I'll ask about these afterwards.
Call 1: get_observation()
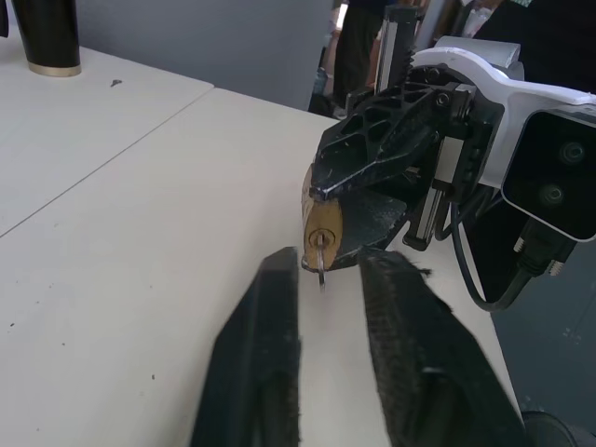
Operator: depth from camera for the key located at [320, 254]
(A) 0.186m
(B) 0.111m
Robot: (B)
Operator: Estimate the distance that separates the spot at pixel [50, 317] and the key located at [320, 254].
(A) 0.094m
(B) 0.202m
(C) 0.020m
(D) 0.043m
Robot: (B)
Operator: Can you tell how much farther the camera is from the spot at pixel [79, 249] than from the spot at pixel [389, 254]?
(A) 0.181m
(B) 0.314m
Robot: (A)
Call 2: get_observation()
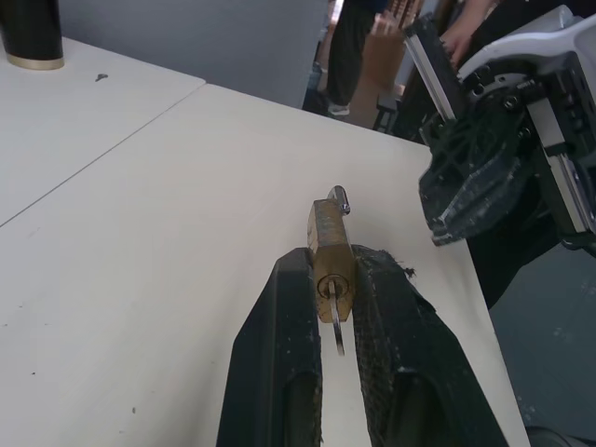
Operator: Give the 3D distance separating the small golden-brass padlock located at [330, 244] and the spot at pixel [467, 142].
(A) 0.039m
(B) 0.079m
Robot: (B)
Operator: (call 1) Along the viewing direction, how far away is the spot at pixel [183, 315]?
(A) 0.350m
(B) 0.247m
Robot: (B)
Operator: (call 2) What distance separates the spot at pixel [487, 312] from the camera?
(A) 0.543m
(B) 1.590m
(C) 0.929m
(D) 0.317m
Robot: (D)
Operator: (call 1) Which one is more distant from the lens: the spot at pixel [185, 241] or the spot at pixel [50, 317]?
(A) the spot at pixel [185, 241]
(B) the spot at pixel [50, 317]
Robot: (A)
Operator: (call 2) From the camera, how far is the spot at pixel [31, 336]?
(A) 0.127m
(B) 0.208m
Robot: (B)
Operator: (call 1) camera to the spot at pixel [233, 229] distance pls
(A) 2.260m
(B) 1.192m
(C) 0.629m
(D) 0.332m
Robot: (D)
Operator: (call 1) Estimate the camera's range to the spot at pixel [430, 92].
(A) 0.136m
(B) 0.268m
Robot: (A)
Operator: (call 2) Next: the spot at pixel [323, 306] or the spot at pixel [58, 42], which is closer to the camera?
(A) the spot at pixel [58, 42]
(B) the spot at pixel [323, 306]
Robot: (B)
